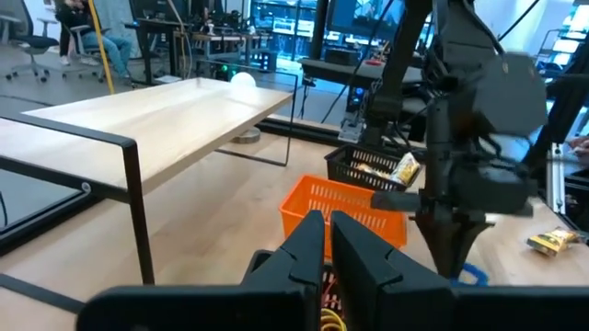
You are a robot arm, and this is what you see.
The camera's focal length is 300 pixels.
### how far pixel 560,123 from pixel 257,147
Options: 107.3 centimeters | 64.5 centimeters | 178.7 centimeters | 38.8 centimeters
64.5 centimeters

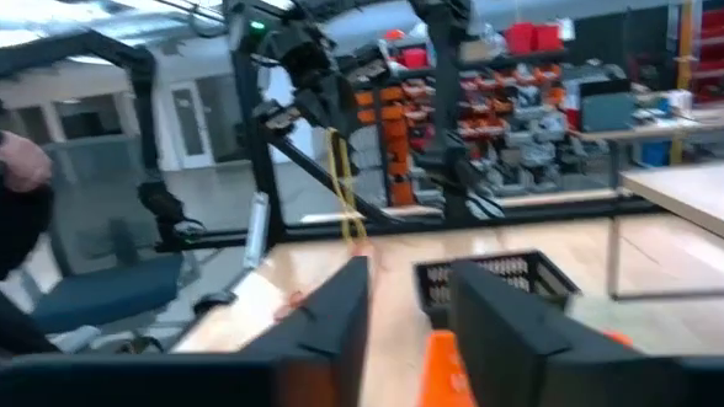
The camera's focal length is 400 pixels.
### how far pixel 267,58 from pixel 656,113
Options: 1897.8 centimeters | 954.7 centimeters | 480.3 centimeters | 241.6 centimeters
241.6 centimeters

